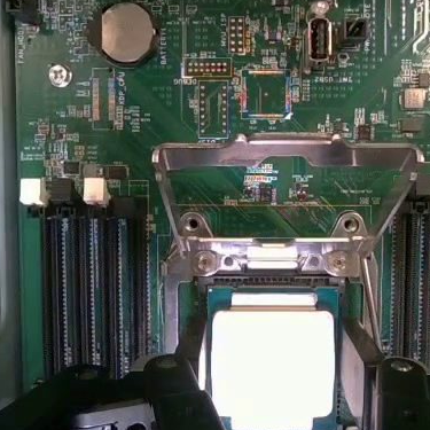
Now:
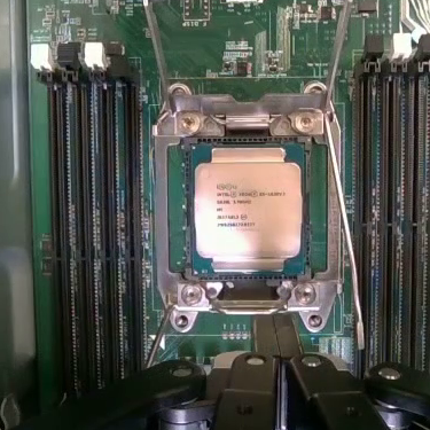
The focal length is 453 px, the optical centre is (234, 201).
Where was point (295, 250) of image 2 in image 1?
[325, 410]
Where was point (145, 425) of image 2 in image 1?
on the gripper
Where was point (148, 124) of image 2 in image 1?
[156, 257]
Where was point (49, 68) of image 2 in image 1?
[42, 203]
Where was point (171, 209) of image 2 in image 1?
hidden
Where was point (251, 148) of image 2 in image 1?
[277, 293]
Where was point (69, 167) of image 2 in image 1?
[65, 307]
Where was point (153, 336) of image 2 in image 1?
out of view
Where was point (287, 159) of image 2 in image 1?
[318, 307]
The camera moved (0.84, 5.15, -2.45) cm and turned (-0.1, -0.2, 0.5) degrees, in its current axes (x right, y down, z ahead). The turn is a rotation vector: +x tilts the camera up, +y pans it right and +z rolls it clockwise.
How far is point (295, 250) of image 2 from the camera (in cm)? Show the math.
In image 1: (325, 410)
Lens distortion: small
Without the rotation = (325, 410) rotated by (0.1, 0.2, -0.5) degrees = (328, 408)
Parallax in y = 408 - 250 = 158 px
Pixels from centre = 408 - 201 = 207 px
Depth = (focal length * move down - pixels from centre * move ahead) / parallax = (453 * 5.15 - 207 * (-2.45)) / 158 = (2332.95 - (-507.15)) / 158 = 2840.1 / 158 = 18.0 cm
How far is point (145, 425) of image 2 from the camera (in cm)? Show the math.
In image 1: it moves with the camera, so can't triangulate
Depth by eye ~ 9.3 cm
